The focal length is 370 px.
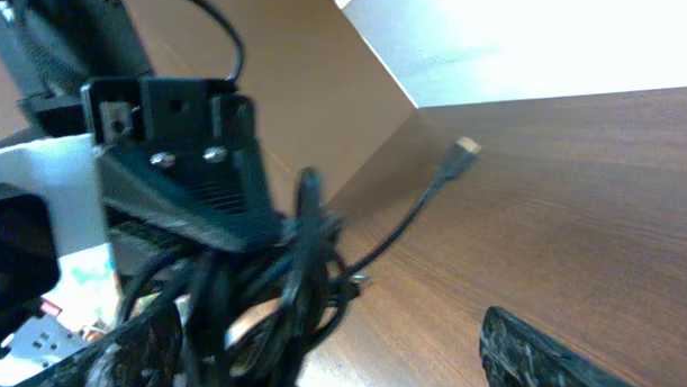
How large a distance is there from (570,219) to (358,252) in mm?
395

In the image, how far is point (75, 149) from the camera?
0.15m

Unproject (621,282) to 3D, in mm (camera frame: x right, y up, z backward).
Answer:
(283, -91, -375)

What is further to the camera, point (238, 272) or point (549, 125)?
point (549, 125)

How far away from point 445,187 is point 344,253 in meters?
0.25

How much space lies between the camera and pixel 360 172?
41.73 inches

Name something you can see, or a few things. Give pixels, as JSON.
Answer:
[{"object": "plug", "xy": [467, 149]}]

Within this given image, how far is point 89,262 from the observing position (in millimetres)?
2256

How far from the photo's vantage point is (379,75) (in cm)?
106.6

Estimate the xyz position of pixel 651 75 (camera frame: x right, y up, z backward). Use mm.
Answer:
(434, 165, -520)

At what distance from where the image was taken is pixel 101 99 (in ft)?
0.48

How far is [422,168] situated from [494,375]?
0.76 metres

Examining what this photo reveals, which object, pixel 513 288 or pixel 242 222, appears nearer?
pixel 242 222

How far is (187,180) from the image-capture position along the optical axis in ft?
0.49

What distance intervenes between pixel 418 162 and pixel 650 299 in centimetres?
55.4

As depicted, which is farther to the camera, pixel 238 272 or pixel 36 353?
pixel 36 353

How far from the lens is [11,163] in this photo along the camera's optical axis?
0.445 feet

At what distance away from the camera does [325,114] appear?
1.02 m
